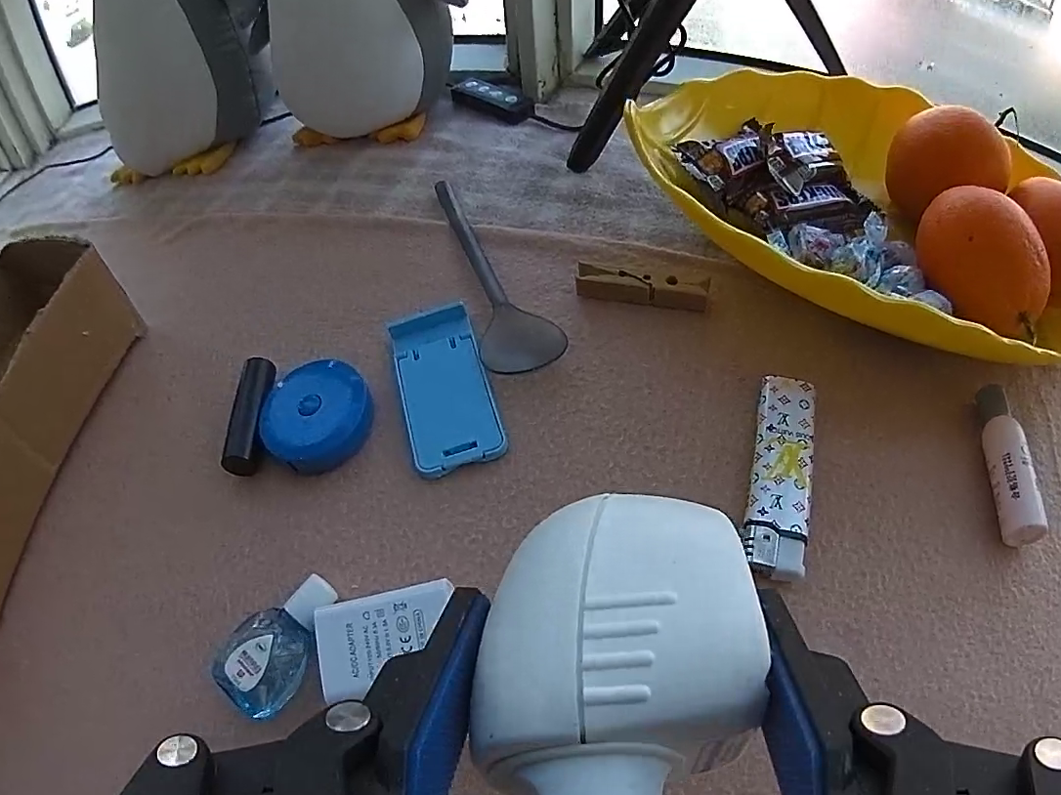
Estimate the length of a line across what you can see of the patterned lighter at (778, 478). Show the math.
Actual size ≈ 2.4 cm
Opposite edges: (749, 475), (812, 482)
Apparent size = √((812 − 749)² + (482 − 475)²) = 63 px
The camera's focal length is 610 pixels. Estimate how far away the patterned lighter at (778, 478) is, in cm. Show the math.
Distance = focal length × actual size ÷ apparent size = 610 × 2.4 ÷ 63 = 23.2 cm
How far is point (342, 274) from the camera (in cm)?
28.2
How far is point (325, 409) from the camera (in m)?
0.223
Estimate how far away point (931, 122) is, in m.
0.262
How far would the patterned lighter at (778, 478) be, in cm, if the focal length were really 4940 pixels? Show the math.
Distance = focal length × actual size ÷ apparent size = 4940 × 2.4 ÷ 63 = 188.2 cm
